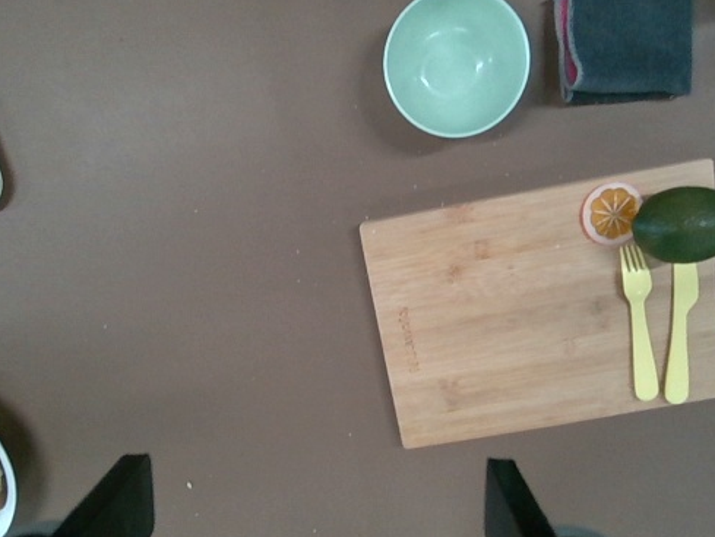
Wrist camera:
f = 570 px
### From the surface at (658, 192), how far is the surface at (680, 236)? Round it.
6 cm

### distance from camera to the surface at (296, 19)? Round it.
51 cm

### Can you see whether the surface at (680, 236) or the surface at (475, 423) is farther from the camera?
The surface at (475, 423)

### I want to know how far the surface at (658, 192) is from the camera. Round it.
51 cm

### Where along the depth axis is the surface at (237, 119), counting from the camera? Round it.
54 cm

